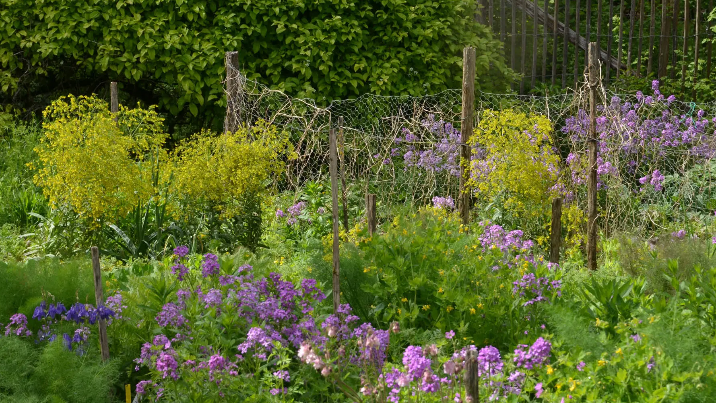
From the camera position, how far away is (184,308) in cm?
595

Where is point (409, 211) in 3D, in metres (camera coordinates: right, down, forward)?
(0.37, 0.07, 10.49)

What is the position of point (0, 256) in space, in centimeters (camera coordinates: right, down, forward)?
(-260, 40, 1072)

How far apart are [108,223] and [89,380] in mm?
5488

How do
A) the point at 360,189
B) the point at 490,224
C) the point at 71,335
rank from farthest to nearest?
the point at 360,189, the point at 490,224, the point at 71,335

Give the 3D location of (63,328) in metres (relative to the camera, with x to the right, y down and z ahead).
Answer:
(-1.21, 0.52, 6.05)

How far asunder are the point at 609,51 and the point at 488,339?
10.7 m

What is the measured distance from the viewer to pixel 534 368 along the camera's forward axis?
523 cm

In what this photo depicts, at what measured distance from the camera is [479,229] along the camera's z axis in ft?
27.3

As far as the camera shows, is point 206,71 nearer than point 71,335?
No

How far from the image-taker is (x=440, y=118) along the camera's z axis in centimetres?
1406

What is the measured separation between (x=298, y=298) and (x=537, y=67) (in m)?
12.5

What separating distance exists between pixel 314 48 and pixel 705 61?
4.96 meters

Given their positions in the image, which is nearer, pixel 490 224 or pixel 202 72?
pixel 490 224

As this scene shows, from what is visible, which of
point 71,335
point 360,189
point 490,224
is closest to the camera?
point 71,335

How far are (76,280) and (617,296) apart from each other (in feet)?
8.78

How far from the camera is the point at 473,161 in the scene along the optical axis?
34.7ft

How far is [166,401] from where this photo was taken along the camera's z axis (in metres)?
5.62

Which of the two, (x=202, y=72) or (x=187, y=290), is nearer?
(x=187, y=290)

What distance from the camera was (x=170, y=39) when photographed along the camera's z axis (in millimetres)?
14978

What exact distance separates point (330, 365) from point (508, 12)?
1451 cm

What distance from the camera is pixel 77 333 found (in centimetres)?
581

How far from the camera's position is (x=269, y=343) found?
5.02m
